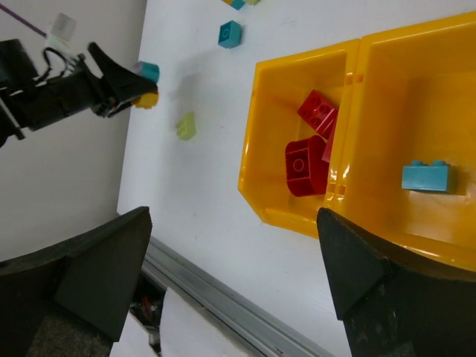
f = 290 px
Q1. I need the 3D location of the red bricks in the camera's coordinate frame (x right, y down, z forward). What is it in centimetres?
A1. 6.5, -1.6, 29.4

